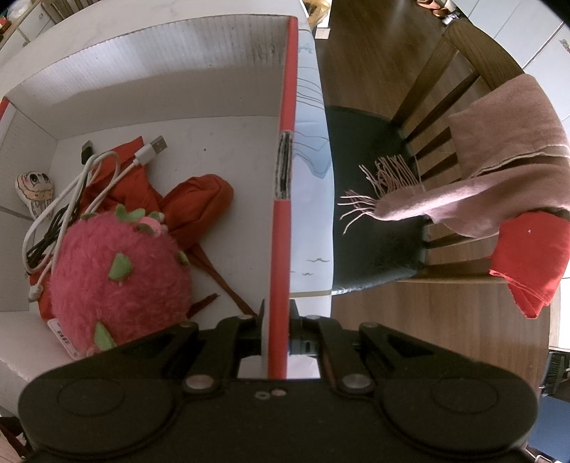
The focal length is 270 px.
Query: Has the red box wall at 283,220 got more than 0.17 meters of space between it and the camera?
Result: No.
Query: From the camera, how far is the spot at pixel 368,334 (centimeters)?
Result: It's 7.5 centimeters away.
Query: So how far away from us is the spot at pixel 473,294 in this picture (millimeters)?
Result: That's 883 millimeters.
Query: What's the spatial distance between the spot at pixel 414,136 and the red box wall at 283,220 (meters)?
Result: ~0.576 meters
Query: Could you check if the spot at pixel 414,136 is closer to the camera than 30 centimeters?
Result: No.
